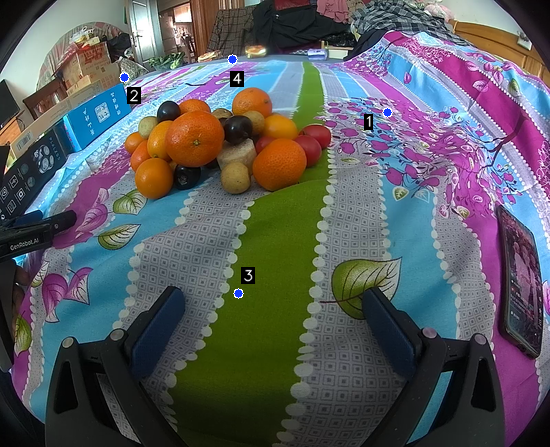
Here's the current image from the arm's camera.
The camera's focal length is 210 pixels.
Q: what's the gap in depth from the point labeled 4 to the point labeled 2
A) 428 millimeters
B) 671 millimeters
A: A) 428 millimeters
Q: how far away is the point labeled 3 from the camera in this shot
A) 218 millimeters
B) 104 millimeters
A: B) 104 millimeters
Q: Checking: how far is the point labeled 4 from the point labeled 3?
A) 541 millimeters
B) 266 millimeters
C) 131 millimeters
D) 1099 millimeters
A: D) 1099 millimeters
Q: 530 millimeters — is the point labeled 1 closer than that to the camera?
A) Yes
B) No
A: A) Yes
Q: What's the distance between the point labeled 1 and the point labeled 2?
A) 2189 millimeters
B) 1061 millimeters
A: A) 2189 millimeters
